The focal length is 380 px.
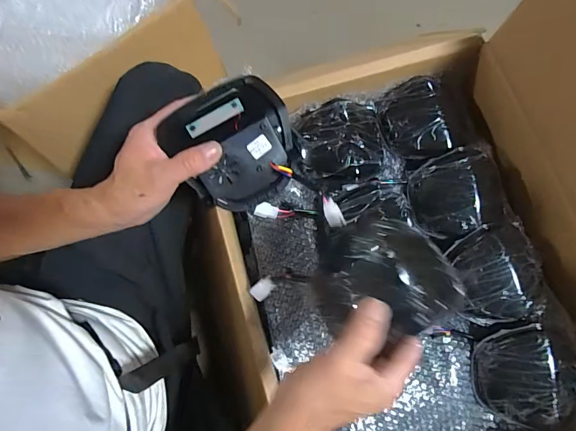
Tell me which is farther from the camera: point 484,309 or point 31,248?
point 484,309

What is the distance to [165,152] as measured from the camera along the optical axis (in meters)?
0.359

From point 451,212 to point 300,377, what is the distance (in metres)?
0.320

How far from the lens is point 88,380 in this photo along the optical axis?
0.352m

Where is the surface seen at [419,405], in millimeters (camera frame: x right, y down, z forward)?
(161, 232, 468)

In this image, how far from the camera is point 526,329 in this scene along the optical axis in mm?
474

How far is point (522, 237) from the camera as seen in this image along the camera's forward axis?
0.500 meters

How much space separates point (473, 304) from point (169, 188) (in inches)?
15.68

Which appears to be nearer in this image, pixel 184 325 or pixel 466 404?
pixel 466 404

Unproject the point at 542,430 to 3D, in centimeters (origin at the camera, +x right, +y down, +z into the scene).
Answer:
(31.4, 26.6, 47.3)

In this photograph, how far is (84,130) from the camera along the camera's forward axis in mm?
588

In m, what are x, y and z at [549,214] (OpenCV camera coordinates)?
(0.363, -0.002, 0.534)

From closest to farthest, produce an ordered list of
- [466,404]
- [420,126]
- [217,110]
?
[217,110], [466,404], [420,126]

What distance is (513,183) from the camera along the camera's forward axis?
0.568 metres

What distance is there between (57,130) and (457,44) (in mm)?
599

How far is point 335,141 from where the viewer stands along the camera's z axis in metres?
0.526

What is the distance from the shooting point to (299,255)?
20.11 inches

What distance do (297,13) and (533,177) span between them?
155.3 centimetres

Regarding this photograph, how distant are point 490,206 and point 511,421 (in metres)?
0.275

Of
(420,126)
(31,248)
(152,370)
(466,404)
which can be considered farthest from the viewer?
(420,126)

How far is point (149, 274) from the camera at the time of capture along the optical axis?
0.536 meters

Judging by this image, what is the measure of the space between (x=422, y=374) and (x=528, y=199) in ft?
0.976

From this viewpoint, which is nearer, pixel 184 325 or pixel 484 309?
pixel 484 309
